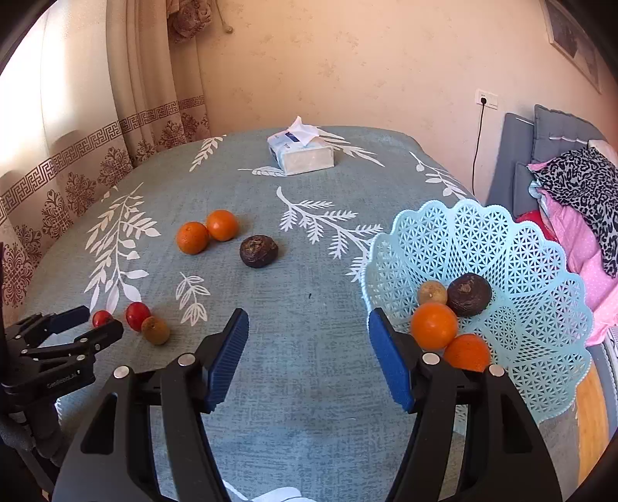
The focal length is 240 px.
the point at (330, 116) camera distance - 102.5 centimetres
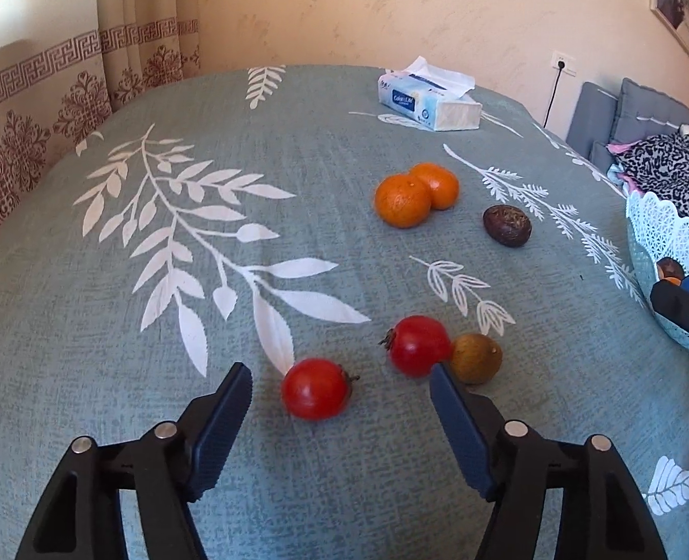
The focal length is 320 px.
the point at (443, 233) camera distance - 22.1 centimetres
